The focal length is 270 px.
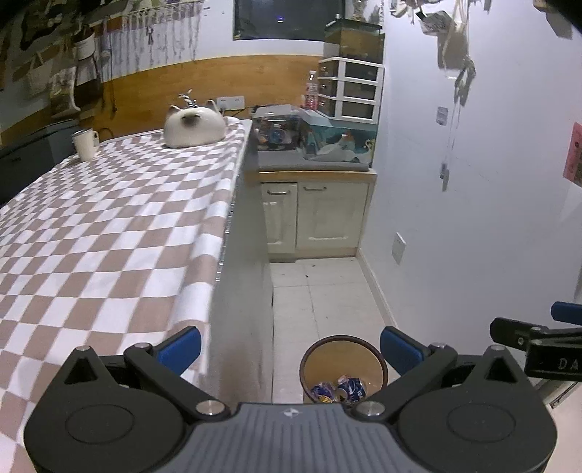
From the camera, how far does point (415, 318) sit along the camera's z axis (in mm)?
901

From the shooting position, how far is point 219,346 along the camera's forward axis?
7.95 inches

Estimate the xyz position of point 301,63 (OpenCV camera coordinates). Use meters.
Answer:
(0.062, -1.205, 1.296)

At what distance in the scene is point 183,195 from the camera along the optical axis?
0.38 metres

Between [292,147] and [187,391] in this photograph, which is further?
[292,147]

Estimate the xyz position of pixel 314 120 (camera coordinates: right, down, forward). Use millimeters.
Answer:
(102, -632, 1065)

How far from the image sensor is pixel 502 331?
14.9cm

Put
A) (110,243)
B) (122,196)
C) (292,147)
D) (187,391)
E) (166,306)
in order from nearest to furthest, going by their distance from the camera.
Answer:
(187,391) → (166,306) → (110,243) → (122,196) → (292,147)

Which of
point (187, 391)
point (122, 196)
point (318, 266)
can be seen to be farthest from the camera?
point (318, 266)

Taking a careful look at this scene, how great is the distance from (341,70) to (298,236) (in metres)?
0.82

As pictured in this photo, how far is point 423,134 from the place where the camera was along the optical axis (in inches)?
29.47

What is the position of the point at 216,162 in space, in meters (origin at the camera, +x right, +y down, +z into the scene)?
(-0.147, -0.204, 0.497)

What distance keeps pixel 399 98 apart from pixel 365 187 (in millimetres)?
470

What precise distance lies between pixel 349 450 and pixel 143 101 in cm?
187.9

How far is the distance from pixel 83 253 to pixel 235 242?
0.669ft

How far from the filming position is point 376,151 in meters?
1.14

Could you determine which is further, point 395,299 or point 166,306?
point 395,299

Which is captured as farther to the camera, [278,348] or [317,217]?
[317,217]

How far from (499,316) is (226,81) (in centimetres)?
169.9

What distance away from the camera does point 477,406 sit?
0.05 meters

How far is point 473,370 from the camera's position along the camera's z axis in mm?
68

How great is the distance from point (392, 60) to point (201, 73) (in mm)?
1081

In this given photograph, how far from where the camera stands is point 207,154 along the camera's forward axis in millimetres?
552
